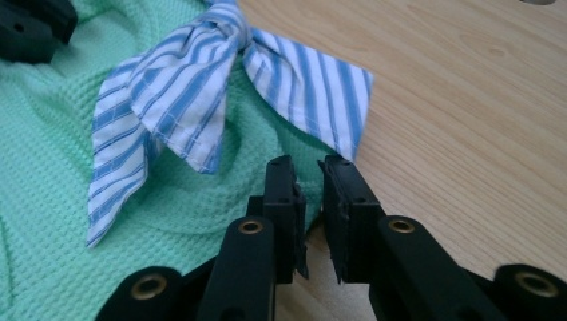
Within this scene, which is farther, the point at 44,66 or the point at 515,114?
the point at 515,114

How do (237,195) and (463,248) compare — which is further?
(463,248)

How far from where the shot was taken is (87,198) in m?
0.086

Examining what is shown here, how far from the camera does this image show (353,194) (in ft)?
0.238

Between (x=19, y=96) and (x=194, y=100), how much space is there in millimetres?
69

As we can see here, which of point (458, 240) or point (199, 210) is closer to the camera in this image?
point (199, 210)

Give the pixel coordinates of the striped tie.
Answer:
(174, 87)

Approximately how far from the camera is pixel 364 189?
0.245ft

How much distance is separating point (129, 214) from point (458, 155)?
0.138 meters

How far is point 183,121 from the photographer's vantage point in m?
0.079

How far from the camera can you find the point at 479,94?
0.518 ft

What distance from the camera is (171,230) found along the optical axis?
8.3cm

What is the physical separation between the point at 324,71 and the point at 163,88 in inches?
2.19

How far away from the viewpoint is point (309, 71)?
0.108 meters

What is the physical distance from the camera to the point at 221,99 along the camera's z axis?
0.084 metres

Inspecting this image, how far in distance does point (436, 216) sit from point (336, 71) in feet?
0.234

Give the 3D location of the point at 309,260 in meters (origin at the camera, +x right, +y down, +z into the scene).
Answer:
(0.009, 0.035, 0.103)

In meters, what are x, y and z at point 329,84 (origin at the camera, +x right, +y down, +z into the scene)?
(0.016, -0.026, 0.102)
